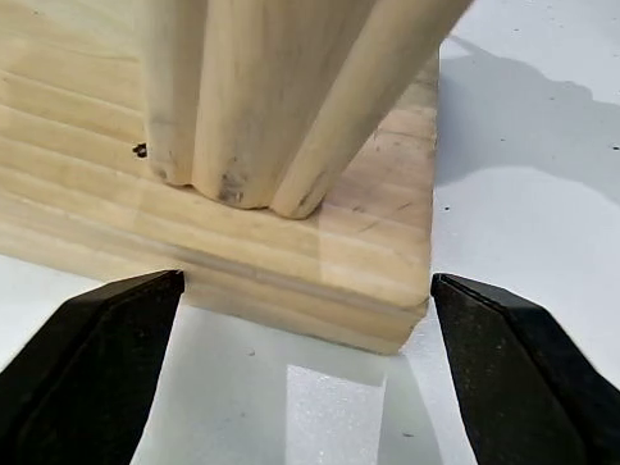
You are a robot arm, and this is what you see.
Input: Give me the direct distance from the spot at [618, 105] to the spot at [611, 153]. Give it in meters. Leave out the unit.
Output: 0.044
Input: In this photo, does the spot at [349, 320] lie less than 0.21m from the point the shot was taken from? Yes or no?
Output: Yes
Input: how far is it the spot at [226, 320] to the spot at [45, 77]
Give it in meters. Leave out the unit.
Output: 0.084
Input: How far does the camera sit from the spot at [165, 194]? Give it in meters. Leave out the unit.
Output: 0.092
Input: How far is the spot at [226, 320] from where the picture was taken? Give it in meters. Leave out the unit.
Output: 0.107
